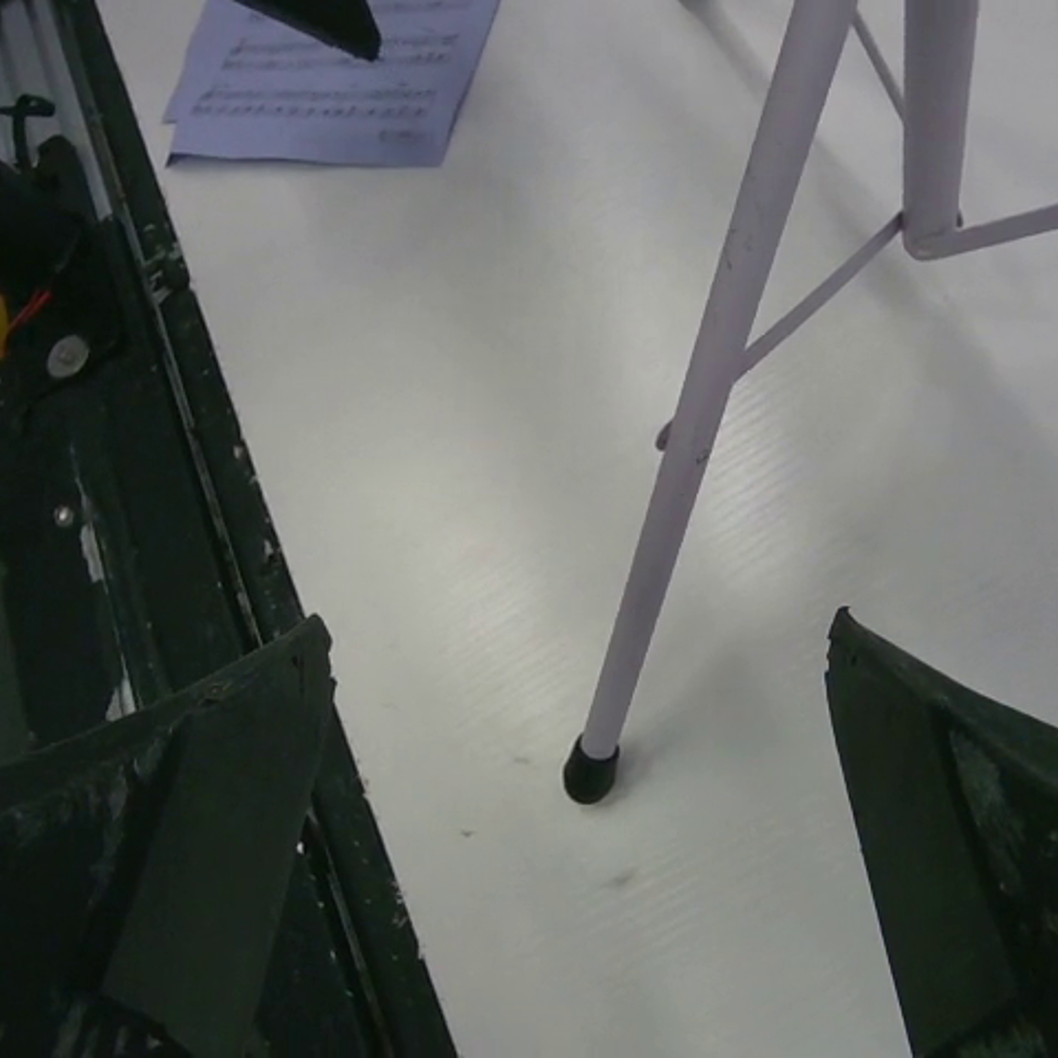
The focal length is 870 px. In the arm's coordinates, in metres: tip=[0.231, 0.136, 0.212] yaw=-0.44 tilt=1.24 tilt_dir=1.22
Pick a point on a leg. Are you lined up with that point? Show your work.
Leg: at (746, 252)
Where the gripper would land if lowered straight down: (738, 762)
Gap right in the picture: about 0.032 m
Gap up in the picture: about 0.104 m
Picture right, in the arm's axes = (cos(yaw), sin(yaw)) = (cos(-0.44), sin(-0.44)) = (0.905, -0.426)
Picture up, in the arm's axes = (-sin(yaw), cos(yaw)) = (0.426, 0.905)
Move = gap right * picture right + gap up * picture up = 0.032 * (0.905, -0.426) + 0.104 * (0.426, 0.905) = (0.073, 0.080) m
Target = tip + move = (0.231, 0.136) + (0.073, 0.080) = (0.304, 0.216) m
Length of the move = sqrt(0.073^2 + 0.080^2) = 0.108 m
Lined up (within 0.02 m)? 0.108 >= 0.02, so no
